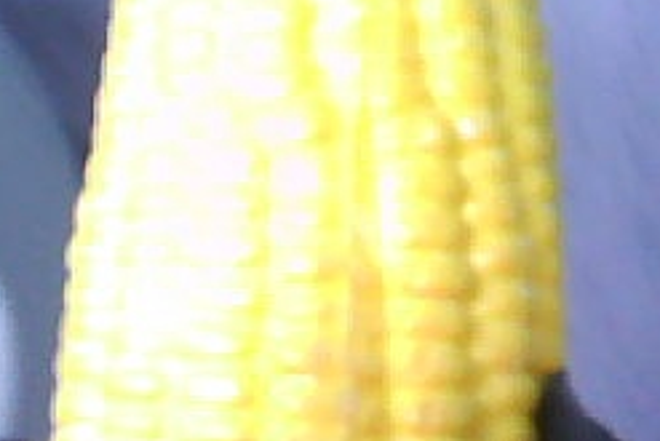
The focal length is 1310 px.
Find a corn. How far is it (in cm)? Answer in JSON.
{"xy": [313, 330], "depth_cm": 9.1}
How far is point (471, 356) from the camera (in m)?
0.10
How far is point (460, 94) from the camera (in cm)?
10.2
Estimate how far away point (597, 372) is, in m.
0.29
